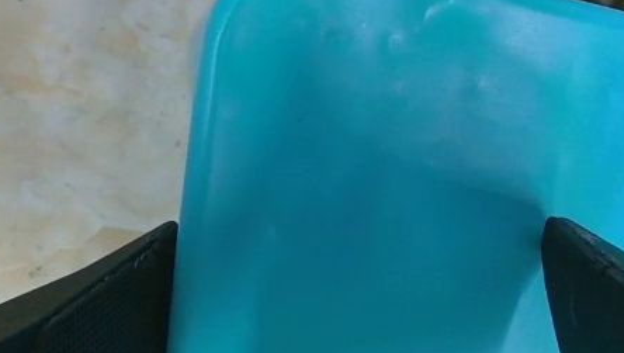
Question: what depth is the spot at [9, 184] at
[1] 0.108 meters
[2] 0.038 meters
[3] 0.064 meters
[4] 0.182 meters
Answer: 4

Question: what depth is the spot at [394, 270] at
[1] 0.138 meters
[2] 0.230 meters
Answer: 1

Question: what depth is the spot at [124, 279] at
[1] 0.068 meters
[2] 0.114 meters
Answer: 2

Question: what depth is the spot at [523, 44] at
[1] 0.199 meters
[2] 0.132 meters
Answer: 2

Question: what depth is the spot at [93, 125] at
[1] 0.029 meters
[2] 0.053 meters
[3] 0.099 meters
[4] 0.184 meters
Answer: 4

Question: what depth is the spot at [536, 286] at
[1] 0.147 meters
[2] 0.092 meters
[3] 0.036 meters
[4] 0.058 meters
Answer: 1

